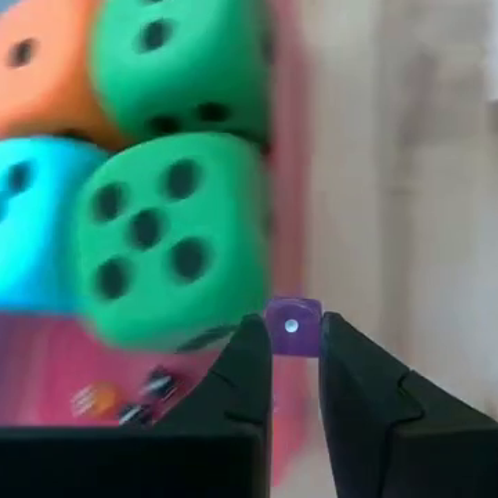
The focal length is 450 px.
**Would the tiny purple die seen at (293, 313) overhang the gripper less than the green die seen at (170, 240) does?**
Yes

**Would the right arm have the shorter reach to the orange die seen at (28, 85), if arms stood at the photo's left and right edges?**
No

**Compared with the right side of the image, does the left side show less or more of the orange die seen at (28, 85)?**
More

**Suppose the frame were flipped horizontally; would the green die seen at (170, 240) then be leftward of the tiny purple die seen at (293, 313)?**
No

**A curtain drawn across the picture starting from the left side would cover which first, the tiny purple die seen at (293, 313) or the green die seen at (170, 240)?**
The green die

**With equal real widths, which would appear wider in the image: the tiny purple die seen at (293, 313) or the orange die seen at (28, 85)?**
The tiny purple die

